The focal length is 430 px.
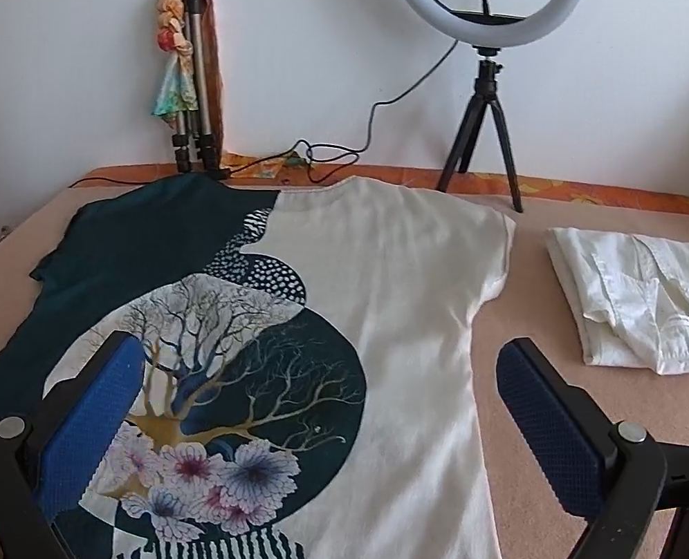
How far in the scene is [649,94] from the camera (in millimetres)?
516

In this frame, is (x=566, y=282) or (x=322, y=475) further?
(x=566, y=282)

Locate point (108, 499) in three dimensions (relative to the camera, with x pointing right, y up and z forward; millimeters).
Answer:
(-161, -163, 242)

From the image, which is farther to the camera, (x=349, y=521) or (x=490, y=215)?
(x=490, y=215)

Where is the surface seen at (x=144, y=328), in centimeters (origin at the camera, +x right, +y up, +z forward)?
(-18.8, -5.1, 37.8)

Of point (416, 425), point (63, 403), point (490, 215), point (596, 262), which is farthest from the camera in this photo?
point (490, 215)

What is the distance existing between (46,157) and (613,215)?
1.089 m

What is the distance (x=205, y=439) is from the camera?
292 mm

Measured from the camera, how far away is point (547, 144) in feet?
1.984

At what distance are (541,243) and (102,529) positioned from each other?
528 millimetres

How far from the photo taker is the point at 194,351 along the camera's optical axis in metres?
0.362

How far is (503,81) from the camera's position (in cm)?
55.6

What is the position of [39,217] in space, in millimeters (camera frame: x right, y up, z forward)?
(-508, 88, 581)

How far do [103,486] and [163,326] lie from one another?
0.558 ft

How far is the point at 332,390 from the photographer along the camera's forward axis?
0.319m

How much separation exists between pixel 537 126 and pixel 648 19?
0.270 meters

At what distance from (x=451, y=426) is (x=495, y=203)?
1.222ft

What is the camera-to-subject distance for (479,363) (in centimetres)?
35.1

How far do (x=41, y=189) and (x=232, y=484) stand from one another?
2.949 feet

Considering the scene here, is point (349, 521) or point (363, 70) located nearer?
point (349, 521)

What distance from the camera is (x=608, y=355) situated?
1.080 feet

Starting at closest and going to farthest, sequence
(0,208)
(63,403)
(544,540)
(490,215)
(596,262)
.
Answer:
(63,403) < (544,540) < (596,262) < (490,215) < (0,208)

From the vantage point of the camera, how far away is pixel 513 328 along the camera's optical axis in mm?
382
